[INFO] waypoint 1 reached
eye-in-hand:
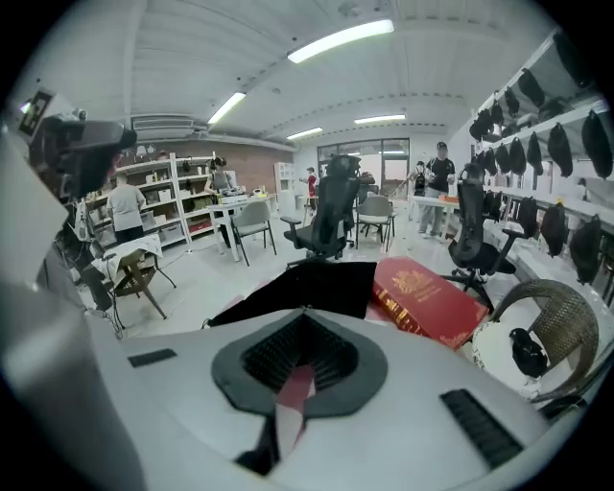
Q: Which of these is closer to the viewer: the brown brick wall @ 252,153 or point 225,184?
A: Point 225,184 is the nearer one.
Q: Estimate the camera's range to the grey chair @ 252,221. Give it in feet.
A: It's roughly 5.4 feet from the lens.
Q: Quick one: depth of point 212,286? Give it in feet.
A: I'd estimate 4.7 feet.
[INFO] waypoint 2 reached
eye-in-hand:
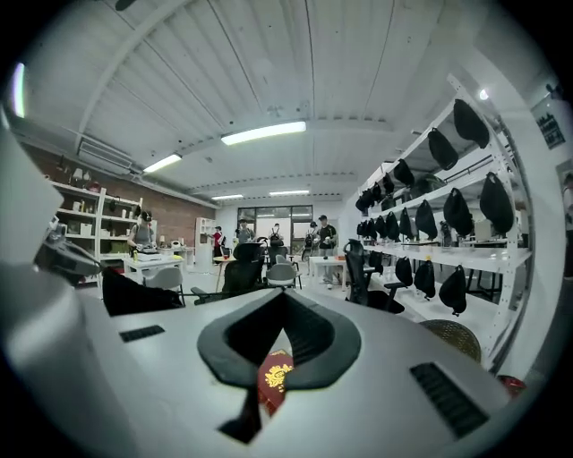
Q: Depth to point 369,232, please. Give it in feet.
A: It's 5.3 feet away.
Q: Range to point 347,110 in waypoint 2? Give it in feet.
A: 4.8 feet or so.
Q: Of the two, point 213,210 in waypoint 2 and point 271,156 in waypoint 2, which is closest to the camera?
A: Point 271,156 in waypoint 2, I think.
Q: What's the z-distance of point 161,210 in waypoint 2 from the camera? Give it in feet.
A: It's roughly 11.2 feet from the lens.
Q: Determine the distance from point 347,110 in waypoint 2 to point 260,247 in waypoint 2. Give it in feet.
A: 7.0 feet or so.
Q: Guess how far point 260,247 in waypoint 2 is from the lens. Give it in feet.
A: Approximately 4.0 feet.
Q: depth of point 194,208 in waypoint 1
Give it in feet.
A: I'd say 9.6 feet.
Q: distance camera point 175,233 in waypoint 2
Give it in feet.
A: Close to 12.9 feet.
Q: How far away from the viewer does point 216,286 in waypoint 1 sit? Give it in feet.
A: Somewhere near 4.7 feet.
